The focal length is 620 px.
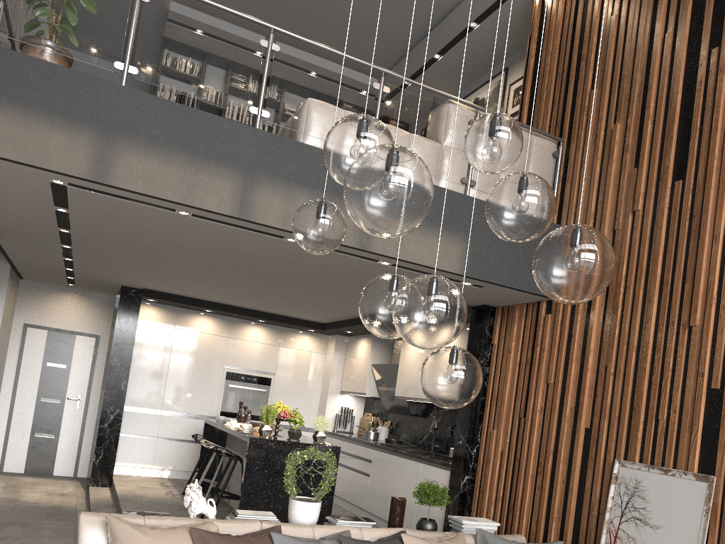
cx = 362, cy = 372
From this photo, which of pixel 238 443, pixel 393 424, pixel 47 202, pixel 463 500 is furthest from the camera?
pixel 393 424

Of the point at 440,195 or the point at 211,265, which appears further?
the point at 211,265

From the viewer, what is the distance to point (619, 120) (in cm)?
466

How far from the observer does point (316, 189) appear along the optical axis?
13.7 ft

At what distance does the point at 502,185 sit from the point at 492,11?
17.5ft

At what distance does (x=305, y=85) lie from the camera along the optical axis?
421cm

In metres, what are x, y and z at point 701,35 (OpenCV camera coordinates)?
(2.25, -2.24, 4.12)

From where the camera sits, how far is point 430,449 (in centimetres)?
706

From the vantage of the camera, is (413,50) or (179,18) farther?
(413,50)

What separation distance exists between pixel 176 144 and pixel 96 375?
6.00m

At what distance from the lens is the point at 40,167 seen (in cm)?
349

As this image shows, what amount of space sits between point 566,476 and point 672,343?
126cm

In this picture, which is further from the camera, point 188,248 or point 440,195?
point 188,248

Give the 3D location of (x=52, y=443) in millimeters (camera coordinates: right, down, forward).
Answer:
(-4354, 995, 8711)

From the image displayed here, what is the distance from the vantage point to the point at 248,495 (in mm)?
5600

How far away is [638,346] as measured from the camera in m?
4.21

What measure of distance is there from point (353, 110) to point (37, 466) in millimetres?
6940

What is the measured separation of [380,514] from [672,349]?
390cm

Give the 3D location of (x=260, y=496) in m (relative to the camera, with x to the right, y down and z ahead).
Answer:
(-0.93, 1.13, 5.65)

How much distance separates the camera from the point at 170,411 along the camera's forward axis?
8.35 meters

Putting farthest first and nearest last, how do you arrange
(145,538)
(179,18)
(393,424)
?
(393,424) > (179,18) > (145,538)

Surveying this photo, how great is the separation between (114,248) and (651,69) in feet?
14.8

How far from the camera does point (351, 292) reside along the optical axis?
605 cm
